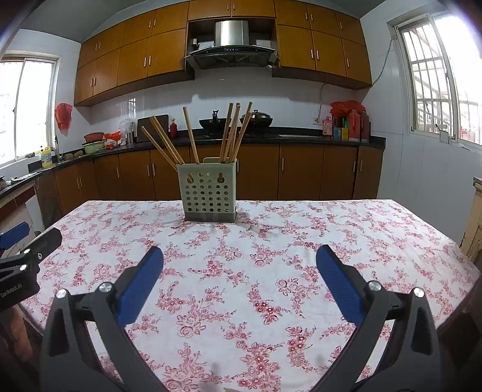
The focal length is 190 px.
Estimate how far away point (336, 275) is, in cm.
8.4
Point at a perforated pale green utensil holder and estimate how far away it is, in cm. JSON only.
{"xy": [208, 184], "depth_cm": 40.5}
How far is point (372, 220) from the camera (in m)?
0.42
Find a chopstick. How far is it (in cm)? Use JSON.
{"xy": [221, 155], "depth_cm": 37.6}
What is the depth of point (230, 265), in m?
0.29
